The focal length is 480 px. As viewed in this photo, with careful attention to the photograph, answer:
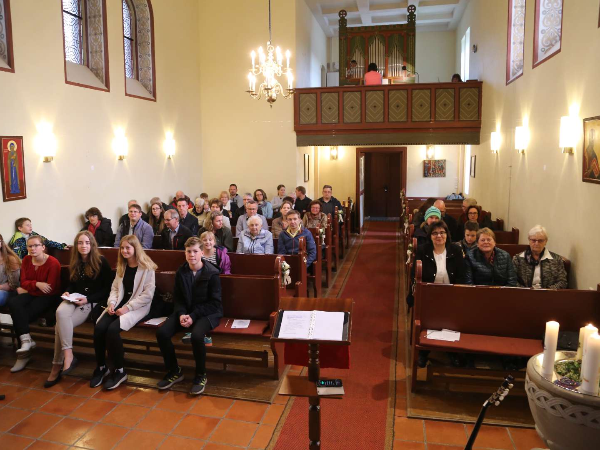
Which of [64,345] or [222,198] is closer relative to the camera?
[64,345]

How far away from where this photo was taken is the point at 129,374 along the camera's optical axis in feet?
14.6

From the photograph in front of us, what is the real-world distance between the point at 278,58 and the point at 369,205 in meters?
9.71

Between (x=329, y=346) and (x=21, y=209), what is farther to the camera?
(x=21, y=209)

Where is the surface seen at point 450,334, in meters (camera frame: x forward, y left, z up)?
(4.16, -1.28, -0.93)

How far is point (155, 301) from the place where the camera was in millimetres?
4686

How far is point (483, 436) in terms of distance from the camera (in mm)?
3501

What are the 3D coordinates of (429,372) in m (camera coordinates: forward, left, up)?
(4.03, -1.07, -1.22)

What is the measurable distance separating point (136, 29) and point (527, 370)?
341 inches

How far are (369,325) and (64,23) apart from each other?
608 centimetres

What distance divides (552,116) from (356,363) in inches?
136

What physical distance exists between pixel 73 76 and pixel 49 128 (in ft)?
3.46

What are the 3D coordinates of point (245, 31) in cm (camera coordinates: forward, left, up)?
(1041, 118, 418)

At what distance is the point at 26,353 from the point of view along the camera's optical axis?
4552 mm

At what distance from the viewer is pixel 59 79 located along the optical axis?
672 centimetres

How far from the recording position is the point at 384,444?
3408 mm

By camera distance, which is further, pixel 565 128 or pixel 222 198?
pixel 222 198

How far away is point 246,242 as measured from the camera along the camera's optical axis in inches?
229

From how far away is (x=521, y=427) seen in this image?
359 cm

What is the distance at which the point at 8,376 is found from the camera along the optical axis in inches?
175

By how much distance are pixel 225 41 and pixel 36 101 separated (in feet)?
17.0

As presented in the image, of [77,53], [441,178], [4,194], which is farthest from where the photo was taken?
[441,178]

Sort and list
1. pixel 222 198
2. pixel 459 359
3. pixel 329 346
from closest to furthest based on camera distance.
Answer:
pixel 329 346 < pixel 459 359 < pixel 222 198
